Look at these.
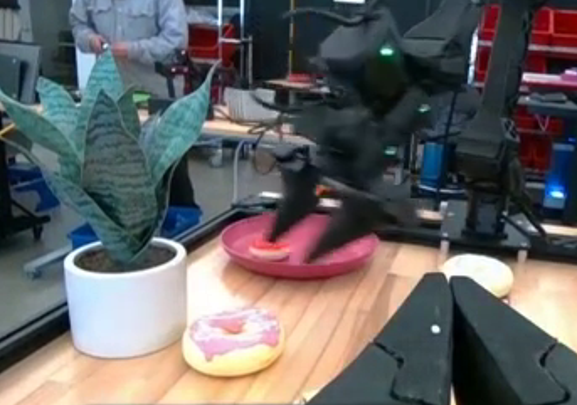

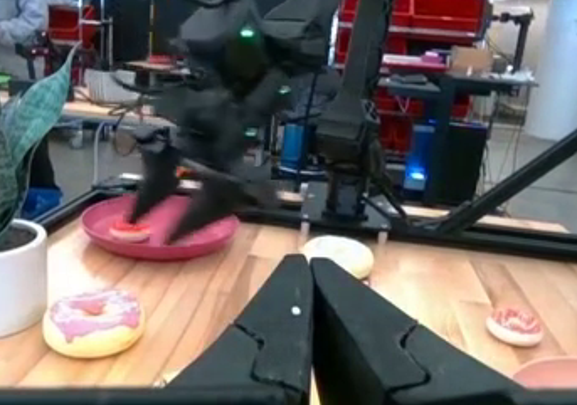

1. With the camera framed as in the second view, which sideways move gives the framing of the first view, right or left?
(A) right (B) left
B
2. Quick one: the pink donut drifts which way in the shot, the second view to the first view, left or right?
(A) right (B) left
A
